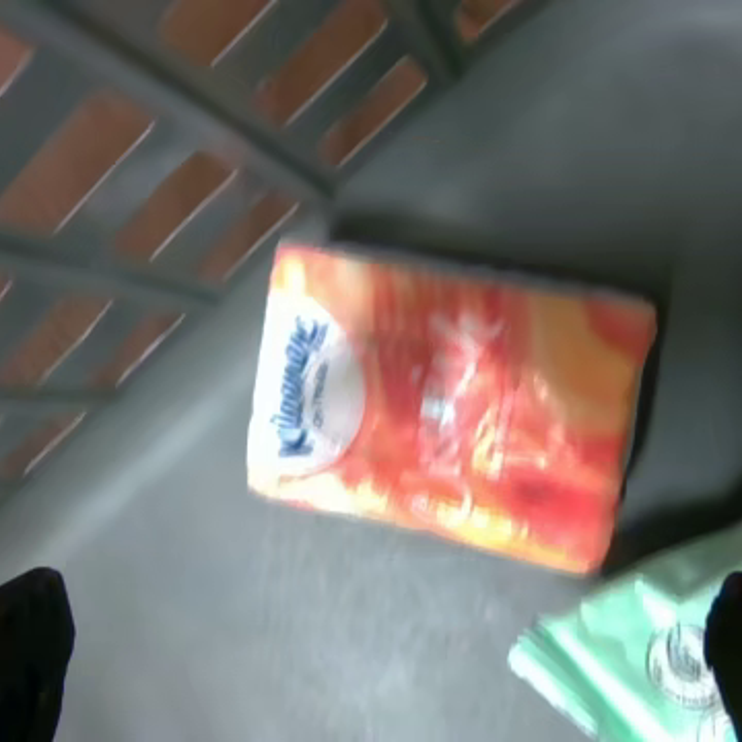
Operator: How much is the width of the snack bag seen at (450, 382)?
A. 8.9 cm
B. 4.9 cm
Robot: B. 4.9 cm
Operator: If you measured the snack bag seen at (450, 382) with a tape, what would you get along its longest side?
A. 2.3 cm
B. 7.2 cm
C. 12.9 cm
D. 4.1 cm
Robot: B. 7.2 cm
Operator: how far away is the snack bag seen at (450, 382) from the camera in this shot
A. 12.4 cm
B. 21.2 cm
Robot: A. 12.4 cm
